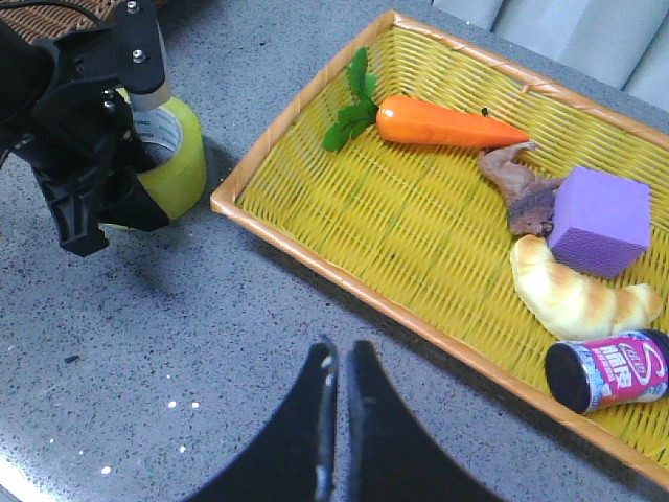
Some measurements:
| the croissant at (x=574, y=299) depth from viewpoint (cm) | 37.4 |
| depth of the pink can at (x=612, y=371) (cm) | 33.4 |
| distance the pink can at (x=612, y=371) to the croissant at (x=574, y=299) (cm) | 5.8 |
